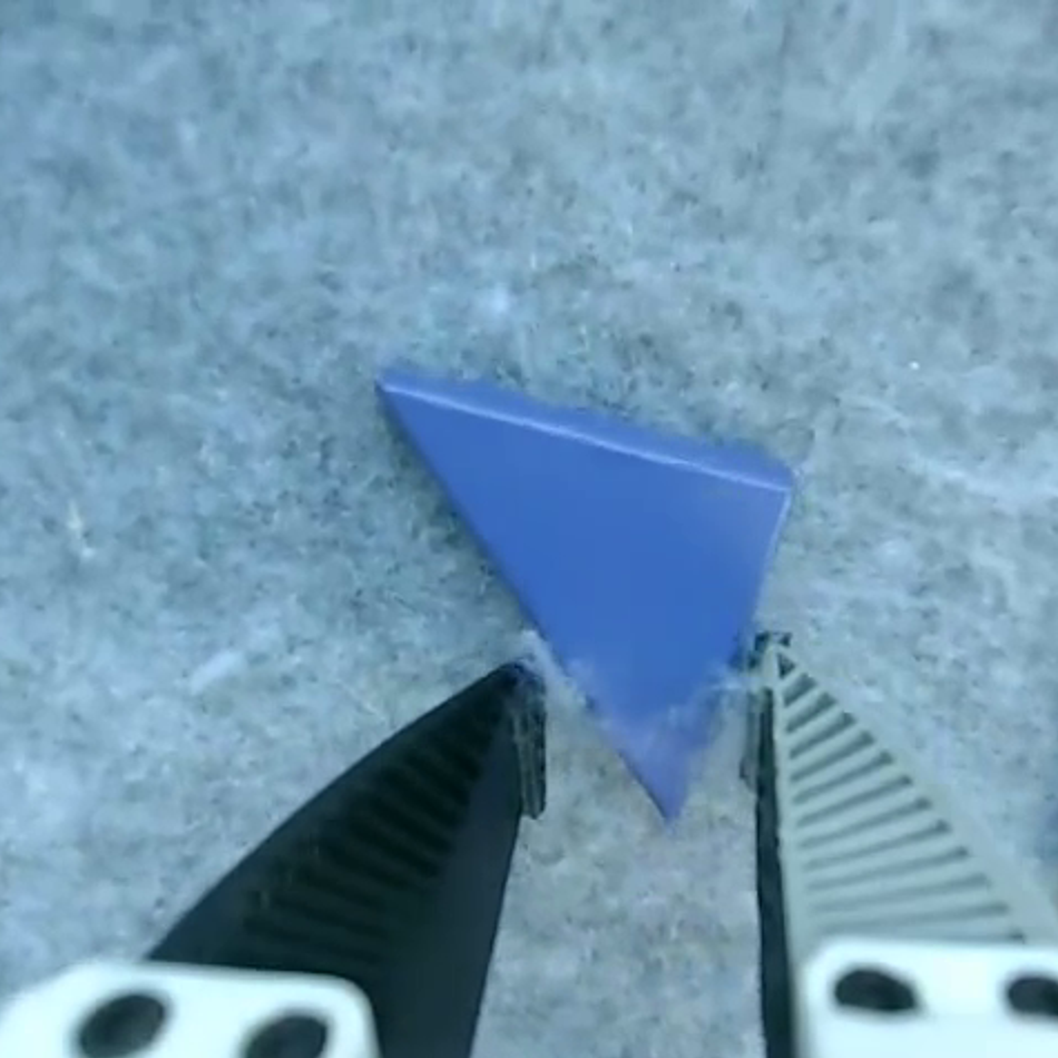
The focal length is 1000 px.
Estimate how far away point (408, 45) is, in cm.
10.1
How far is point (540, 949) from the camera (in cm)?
13.8
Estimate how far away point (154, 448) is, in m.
0.115
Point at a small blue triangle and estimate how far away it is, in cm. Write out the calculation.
Location: (631, 535)
Edges: (520, 600), (745, 449)
Size in the image = √((745 - 520)² + (600 - 449)²) = 271 px
Real size ≈ 3.0 cm
Distance from the camera = focal length · real size / size in the image = 1000 · 3.0 / 271 = 11.1 cm
